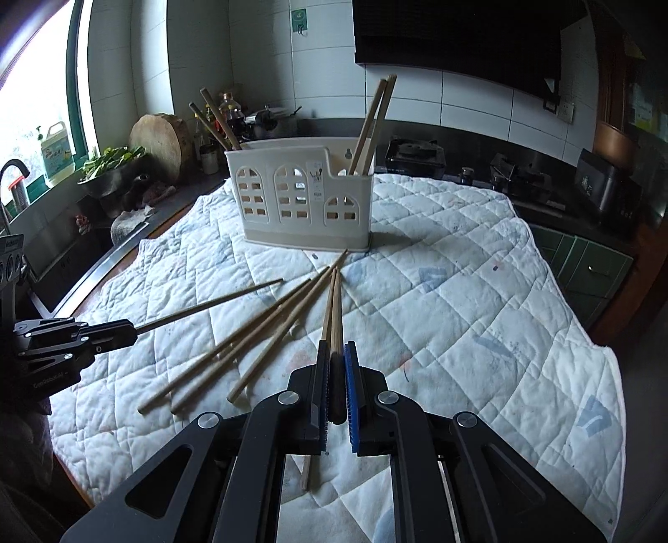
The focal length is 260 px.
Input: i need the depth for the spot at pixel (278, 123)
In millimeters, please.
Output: 861
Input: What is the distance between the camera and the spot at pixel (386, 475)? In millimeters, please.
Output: 144
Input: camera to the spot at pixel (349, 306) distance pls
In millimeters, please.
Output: 272
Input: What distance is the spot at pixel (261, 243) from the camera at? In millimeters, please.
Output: 370
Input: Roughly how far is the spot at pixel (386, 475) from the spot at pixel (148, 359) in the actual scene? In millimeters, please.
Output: 256
